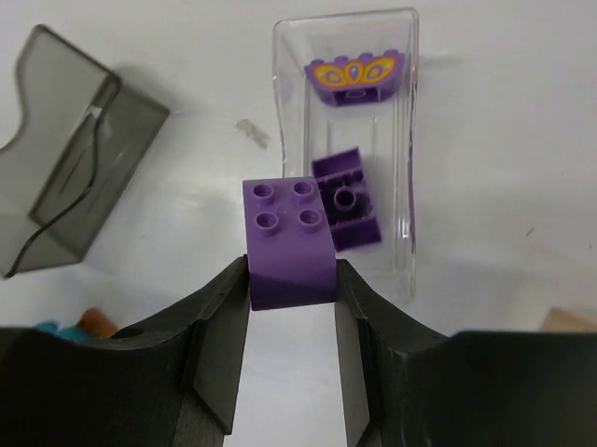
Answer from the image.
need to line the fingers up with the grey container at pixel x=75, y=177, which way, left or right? Left.
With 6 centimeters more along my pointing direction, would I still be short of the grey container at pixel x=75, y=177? Yes
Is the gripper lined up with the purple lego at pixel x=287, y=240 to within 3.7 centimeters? Yes
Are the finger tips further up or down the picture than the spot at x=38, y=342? Up.
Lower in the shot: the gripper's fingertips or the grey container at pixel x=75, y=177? The gripper's fingertips.
